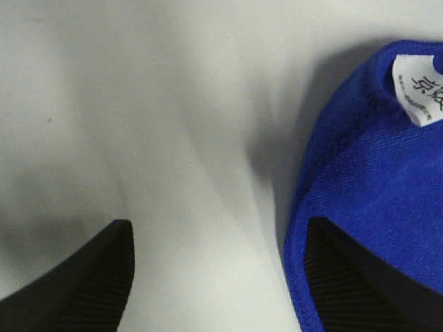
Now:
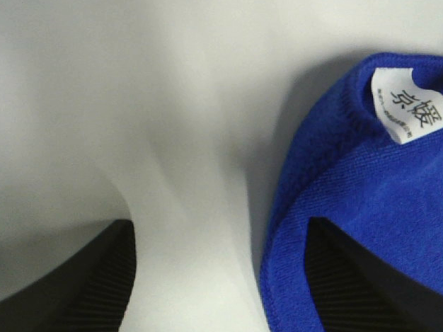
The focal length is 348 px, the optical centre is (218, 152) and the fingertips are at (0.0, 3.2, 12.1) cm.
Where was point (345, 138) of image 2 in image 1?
[365, 117]
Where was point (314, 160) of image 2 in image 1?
[336, 138]
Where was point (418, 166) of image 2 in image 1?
[438, 149]
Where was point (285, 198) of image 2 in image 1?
[308, 176]
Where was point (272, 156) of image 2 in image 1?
[295, 140]
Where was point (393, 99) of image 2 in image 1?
[413, 85]
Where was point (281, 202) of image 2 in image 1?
[304, 179]
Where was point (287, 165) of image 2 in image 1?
[311, 145]
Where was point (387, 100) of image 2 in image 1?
[408, 85]
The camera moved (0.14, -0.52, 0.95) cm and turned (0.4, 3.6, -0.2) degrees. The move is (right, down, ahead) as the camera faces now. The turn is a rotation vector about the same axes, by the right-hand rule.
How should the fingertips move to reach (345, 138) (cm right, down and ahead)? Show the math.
In image 1: (365, 117)
Lens distortion: small
Without the rotation = (365, 117) rotated by (-0.4, -3.6, 0.2) degrees = (340, 121)
Disparity in y = 121 - 138 = -17 px
Pixels from centre = 121 - 152 = -31 px
Depth = (focal length · move down - pixels from centre · move ahead) / disparity = (348 · (-0.52) - (-31) · 0.95) / (-17) = (-180.96 - (-29.45)) / (-17) = -151.51 / (-17) = 8.9 cm
Right of the camera = (x - centre x) · depth / focal length = (345 - 218) · 8.9 / 348 = 3.2 cm
Down from the camera = (y - centre y) · depth / focal length = (138 - 152) · 8.9 / 348 = -0.4 cm
From the fingertips = (right, down, depth) - fingertips = (3.2, -0.4, 8.9) - (0.0, 3.2, 12.1) = (3.2, -3.6, -3.2) cm
Would the fingertips close on that exact spot? no
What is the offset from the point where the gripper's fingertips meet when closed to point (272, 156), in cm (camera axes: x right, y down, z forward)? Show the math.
In image 1: (295, 140)
Lens distortion: small
Without the rotation = (295, 140) rotated by (-0.4, -3.6, 0.2) degrees = (272, 143)
Disparity in y = 143 - 156 = -13 px
Pixels from centre = 143 - 152 = -9 px
Depth = (focal length · move down - pixels from centre · move ahead) / disparity = (348 · (-0.52) - (-9) · 0.95) / (-13) = (-180.96 - (-8.55)) / (-13) = -172.41 / (-13) = 13.3 cm
Right of the camera = (x - centre x) · depth / focal length = (272 - 218) · 13.3 / 348 = 2.1 cm
Down from the camera = (y - centre y) · depth / focal length = (156 - 152) · 13.3 / 348 = 0.2 cm
From the fingertips = (right, down, depth) - fingertips = (2.1, 0.2, 13.3) - (0.0, 3.2, 12.1) = (2.1, -3.0, 1.2) cm
Would the fingertips close on that exact spot? no
